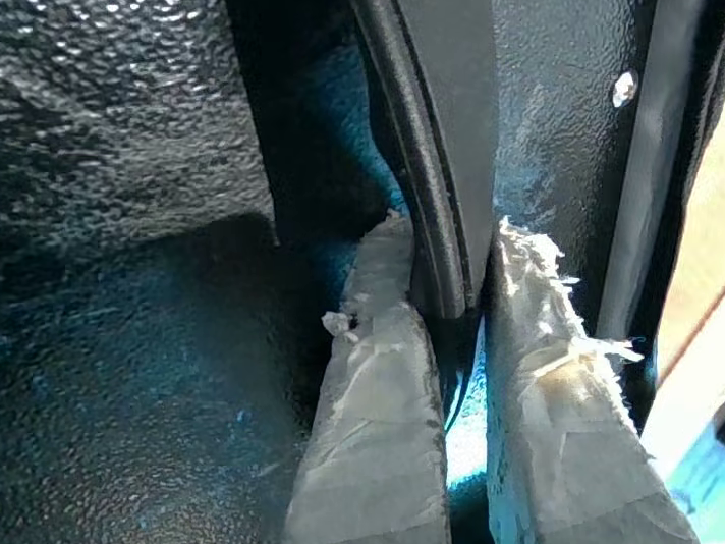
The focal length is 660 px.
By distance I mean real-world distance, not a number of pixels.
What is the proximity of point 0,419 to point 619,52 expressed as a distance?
1.204 ft

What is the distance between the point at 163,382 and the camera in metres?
0.30

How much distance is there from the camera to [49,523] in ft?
1.01

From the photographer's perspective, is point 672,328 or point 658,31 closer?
point 658,31

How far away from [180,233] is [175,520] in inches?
6.59

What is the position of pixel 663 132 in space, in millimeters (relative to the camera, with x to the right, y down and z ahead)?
(205, -95, 443)

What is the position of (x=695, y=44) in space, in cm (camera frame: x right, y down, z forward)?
(21.1, -14.4, 41.0)

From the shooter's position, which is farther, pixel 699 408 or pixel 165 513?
pixel 699 408

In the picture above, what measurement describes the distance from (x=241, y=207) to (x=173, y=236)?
1.22 inches

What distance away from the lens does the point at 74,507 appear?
0.31m

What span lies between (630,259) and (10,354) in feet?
1.37

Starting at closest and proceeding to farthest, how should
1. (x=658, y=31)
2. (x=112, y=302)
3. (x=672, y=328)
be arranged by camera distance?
(x=112, y=302), (x=658, y=31), (x=672, y=328)

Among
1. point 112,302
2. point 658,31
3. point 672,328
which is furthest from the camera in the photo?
point 672,328

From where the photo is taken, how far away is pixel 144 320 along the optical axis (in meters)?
0.28

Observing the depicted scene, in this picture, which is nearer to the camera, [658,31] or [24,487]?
[24,487]

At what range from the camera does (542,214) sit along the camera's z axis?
41.3 cm

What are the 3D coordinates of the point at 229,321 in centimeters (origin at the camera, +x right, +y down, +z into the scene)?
(-6.2, 2.3, 30.8)

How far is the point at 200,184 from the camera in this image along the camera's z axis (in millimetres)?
268

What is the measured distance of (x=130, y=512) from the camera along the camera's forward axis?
33.2 cm

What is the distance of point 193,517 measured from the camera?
1.173 feet

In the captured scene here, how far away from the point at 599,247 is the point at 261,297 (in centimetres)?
27.4

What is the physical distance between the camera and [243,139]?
0.26 metres

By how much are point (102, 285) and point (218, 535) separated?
0.18 metres
